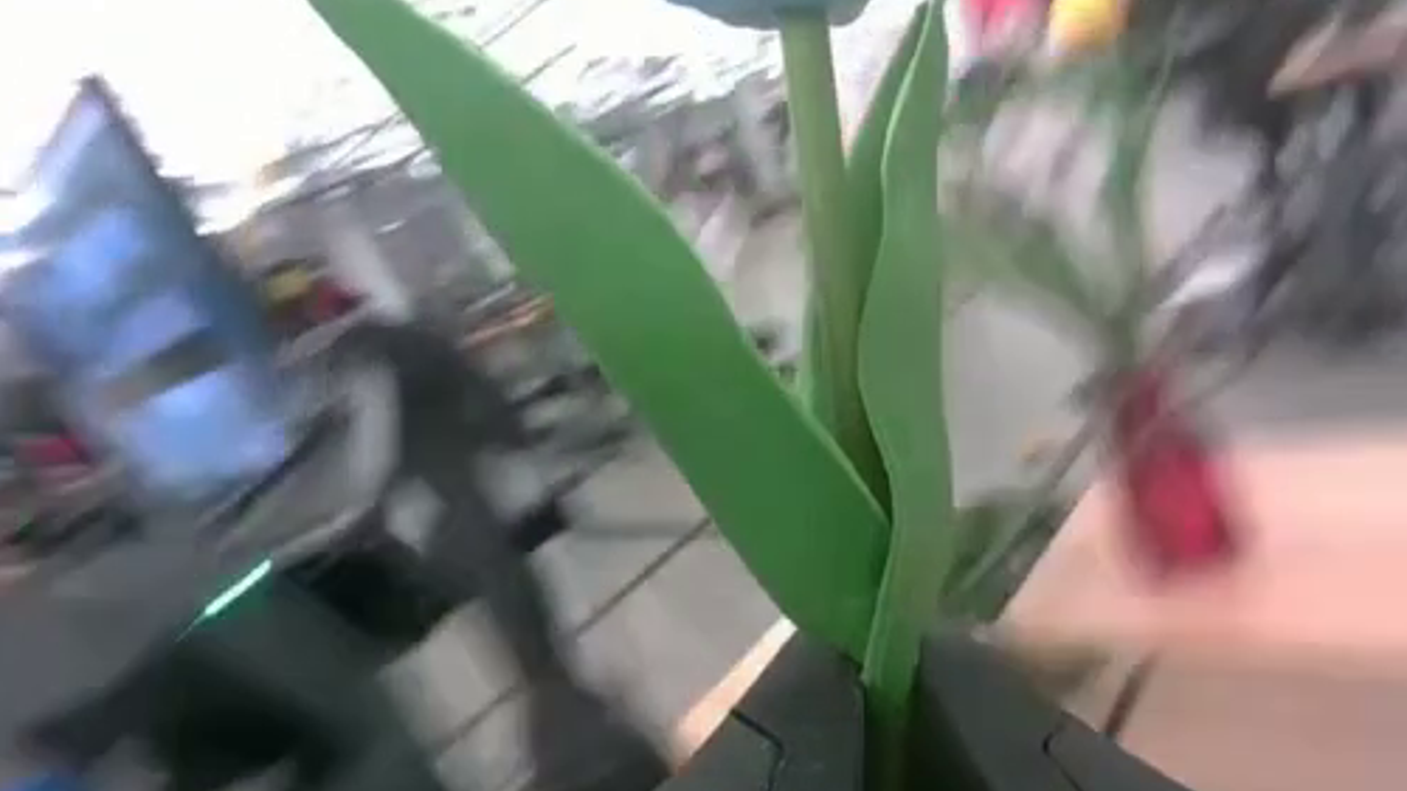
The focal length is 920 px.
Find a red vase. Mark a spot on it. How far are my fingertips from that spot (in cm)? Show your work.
Where the fingertips would meet: at (870, 632), depth ~ 10.9 cm
Red vase: at (1177, 505), depth ~ 47.0 cm
Forward = object depth - fingertip depth = 47.0 - 10.9 = 36.1 cm
Right of the fingertips ~ 19.4 cm
Down from the fingertips ~ -0.4 cm
Straight-line distance = sqrt(forward**2 + right**2 + down**2) = sqrt(36.1**2 + 19.4**2 + (-0.4)**2) = 41.0 cm
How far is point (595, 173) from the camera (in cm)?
8.8
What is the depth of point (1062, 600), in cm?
50.3
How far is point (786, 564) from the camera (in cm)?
9.4
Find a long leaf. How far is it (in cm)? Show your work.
Location: (575, 220)
Edge pixels: (563, 316), (674, 230)
Span in pixels = sqrt((674 - 563)**2 + (316 - 230)**2) = 140 px
Real span ~ 1.4 cm
Distance from the camera = focal length * real span / span in pixels = 920 * 1.4 / 140 = 9.2 cm
